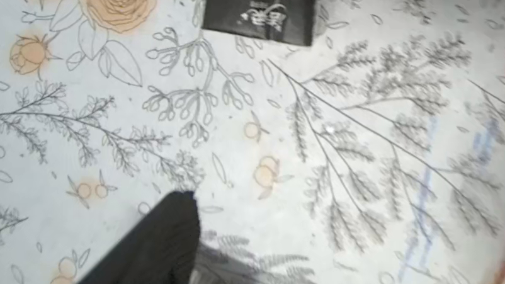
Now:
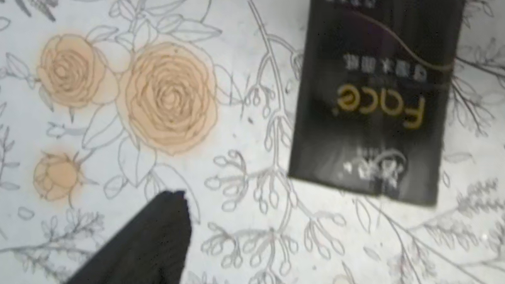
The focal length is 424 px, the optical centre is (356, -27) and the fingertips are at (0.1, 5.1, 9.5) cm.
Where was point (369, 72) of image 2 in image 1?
out of view
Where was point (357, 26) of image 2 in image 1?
out of view
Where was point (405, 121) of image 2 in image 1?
out of view
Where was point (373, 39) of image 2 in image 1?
out of view
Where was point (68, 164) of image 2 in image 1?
[38, 44]
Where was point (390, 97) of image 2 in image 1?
out of view
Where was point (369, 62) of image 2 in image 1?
out of view
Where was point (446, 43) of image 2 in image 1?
out of view
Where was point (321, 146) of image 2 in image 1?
[224, 1]
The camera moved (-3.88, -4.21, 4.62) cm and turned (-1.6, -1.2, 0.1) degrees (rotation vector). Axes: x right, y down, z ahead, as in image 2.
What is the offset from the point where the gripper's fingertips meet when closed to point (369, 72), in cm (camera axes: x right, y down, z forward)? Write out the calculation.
In image 1: out of view, so can't triangulate
Estimated depth ≈ 12.5 cm
Right of the camera ≈ 0.4 cm
Down from the camera ≈ 2.7 cm
From the fingertips = (right, down, depth) - fingertips = (0.4, 2.7, 12.5) - (0.1, 5.1, 9.5) = (0.3, -2.4, 3.0) cm
Between the fingers? no
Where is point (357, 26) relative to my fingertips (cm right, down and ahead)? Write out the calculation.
In image 1: out of view, so can't triangulate
Estimated depth ≈ 12.4 cm
Right of the camera ≈ 0.0 cm
Down from the camera ≈ 1.4 cm
From the fingertips = (right, down, depth) - fingertips = (0.0, 1.4, 12.4) - (0.1, 5.1, 9.5) = (-0.1, -3.7, 2.9) cm
Between the fingers? no
